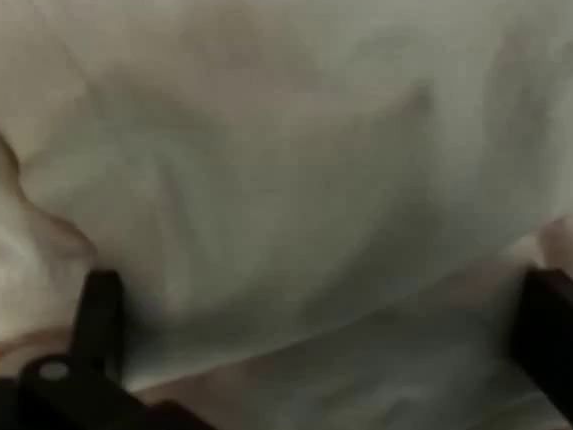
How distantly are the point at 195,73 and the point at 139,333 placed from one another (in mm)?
55

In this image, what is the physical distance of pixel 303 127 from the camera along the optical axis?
0.482ft

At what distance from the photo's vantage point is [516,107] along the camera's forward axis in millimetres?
151

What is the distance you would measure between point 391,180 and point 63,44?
70mm

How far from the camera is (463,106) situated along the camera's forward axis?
5.86 inches

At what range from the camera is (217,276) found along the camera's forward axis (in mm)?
148

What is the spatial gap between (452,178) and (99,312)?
0.074m

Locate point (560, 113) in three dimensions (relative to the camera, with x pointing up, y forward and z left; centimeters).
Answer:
(2.0, 15.1, -5.3)

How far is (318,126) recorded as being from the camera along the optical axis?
14.7 cm

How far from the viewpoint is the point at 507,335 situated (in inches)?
6.39

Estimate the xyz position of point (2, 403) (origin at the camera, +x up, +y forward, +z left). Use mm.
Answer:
(-29, 108, 44)

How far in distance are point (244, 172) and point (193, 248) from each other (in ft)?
0.061

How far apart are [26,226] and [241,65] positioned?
5.5 centimetres

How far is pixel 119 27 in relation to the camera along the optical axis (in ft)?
0.468

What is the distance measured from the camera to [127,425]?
9.2 centimetres

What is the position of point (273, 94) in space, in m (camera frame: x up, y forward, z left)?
(0.024, 0.146, 0.003)

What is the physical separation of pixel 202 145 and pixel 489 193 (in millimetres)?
58

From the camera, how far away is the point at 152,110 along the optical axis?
14.6cm
